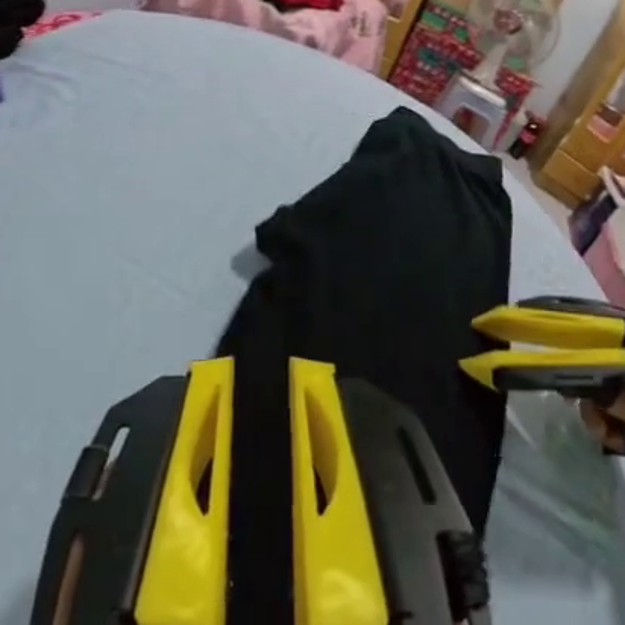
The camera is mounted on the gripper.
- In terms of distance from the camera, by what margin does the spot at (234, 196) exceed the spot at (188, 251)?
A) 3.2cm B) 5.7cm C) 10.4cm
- B)
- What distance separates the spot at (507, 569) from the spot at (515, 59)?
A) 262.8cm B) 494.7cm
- A)
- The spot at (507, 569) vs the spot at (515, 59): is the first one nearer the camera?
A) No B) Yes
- B)
